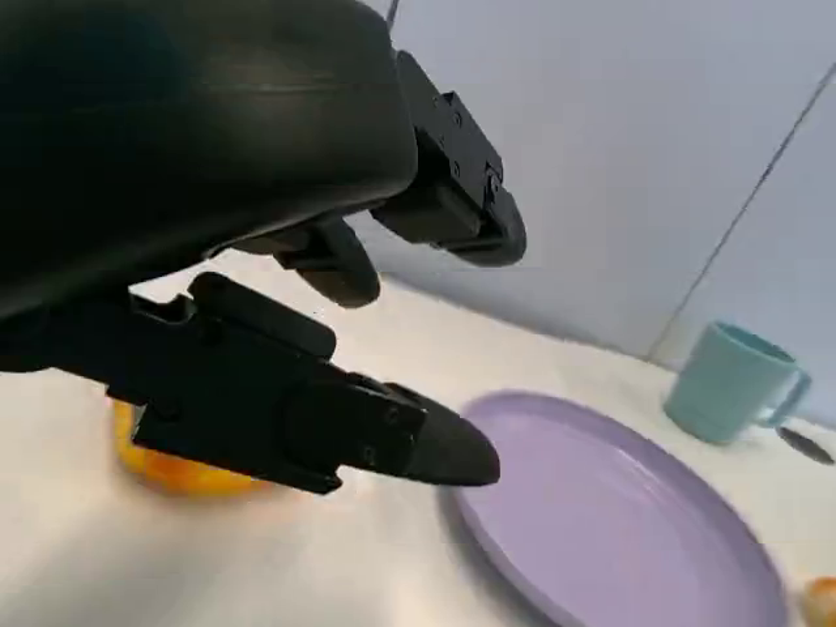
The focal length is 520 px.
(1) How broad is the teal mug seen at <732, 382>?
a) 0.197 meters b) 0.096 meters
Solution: b)
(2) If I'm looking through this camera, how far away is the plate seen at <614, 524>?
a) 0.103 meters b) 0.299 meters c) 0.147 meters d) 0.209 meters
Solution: b)
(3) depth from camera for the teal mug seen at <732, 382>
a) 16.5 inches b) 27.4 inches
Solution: a)
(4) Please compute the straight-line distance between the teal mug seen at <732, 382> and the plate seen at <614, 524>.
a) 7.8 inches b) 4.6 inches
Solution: a)
